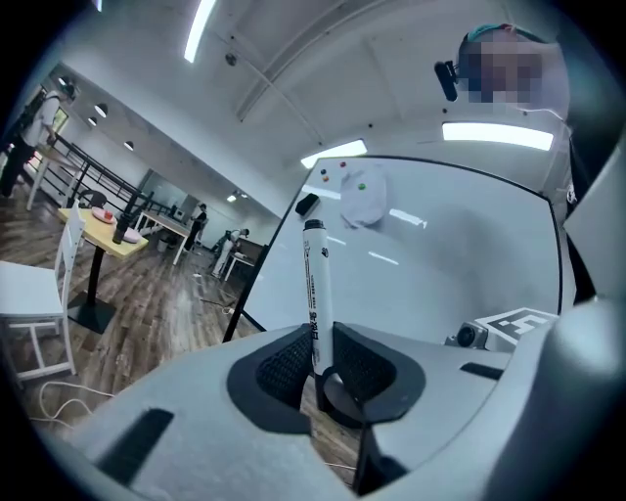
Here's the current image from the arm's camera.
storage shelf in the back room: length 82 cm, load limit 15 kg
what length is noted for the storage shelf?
The storage shelf is noted as 82 cm long.
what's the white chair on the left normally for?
It's for sitting on.
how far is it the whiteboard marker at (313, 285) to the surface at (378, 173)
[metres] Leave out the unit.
0.61
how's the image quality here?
Wide fisheye view with dark corners, a bit soft, brightly lit overhead
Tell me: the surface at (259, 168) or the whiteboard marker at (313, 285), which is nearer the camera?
whiteboard marker at (313, 285)
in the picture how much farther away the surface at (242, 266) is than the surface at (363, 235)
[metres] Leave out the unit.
3.09
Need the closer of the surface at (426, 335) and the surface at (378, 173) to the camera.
surface at (426, 335)
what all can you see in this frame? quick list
A marker held in a gripper, a whiteboard with magnets and an eraser on it, a white chair, tables, ceiling lights and a few people.
